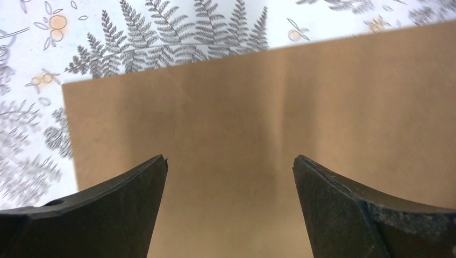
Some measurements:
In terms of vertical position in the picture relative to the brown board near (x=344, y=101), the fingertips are further down.
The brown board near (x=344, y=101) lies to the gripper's right.
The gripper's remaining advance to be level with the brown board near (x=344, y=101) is 1.9 inches.
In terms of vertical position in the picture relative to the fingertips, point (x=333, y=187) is further down.
